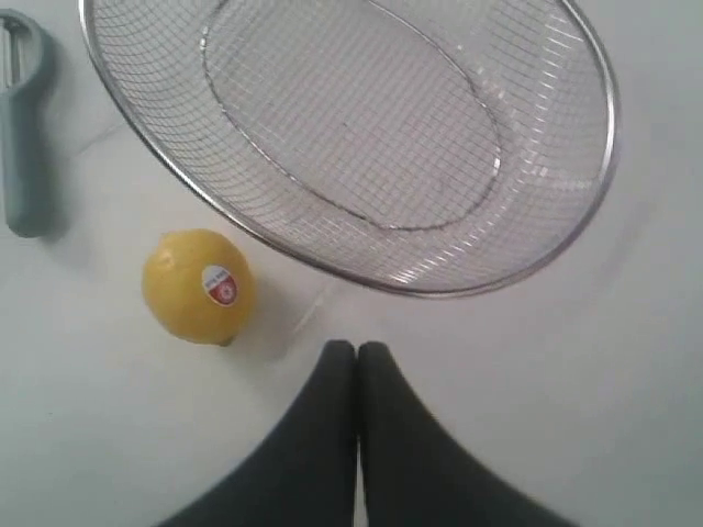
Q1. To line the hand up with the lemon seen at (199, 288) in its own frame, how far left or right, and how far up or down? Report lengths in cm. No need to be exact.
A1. 8 centimeters left, 4 centimeters down.

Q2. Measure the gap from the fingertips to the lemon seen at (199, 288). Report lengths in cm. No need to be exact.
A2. Around 17 centimeters.

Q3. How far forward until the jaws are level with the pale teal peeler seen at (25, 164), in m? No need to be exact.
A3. Around 0.24 meters.

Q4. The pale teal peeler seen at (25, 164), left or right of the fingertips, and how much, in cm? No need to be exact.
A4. 20 centimeters left.

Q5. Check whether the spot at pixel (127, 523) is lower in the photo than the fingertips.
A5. Yes.

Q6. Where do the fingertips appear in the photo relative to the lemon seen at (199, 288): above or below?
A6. Below.

